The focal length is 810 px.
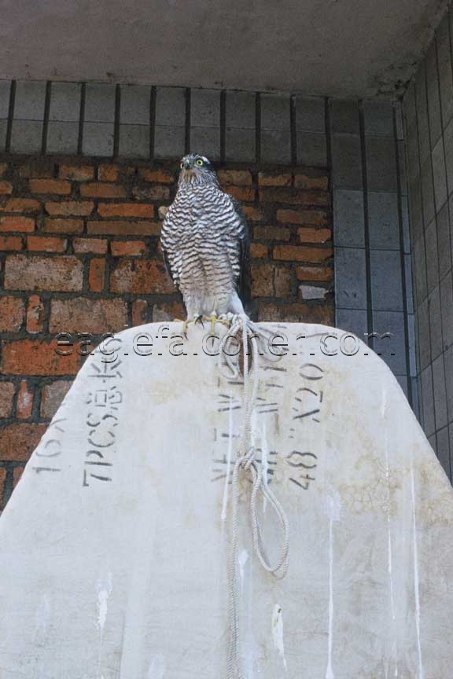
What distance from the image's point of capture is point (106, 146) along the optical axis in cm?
290

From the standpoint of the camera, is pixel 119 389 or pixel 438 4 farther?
pixel 438 4

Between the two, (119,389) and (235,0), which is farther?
(235,0)

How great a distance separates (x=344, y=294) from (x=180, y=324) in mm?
1324

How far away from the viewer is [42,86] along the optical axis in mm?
2924

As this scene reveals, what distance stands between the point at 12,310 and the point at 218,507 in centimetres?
156

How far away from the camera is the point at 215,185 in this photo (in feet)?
8.24

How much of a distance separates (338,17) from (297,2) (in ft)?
0.49

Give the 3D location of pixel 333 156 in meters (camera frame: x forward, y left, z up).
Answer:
(2.91, -0.38, 0.65)

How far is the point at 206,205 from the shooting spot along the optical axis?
2.44 metres

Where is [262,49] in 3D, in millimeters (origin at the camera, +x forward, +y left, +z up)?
(2744, -121, 977)

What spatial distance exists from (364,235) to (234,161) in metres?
0.53

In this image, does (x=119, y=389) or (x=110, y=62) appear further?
(x=110, y=62)

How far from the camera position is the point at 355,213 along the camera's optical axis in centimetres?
286

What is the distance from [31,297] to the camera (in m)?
2.77

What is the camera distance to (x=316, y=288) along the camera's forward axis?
2.80m

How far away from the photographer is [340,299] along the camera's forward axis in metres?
2.77

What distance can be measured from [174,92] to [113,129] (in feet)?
0.86

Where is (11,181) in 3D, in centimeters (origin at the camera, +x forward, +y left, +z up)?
(286, 76, 55)

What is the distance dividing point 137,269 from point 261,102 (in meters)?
0.77

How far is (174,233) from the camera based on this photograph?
2.46m
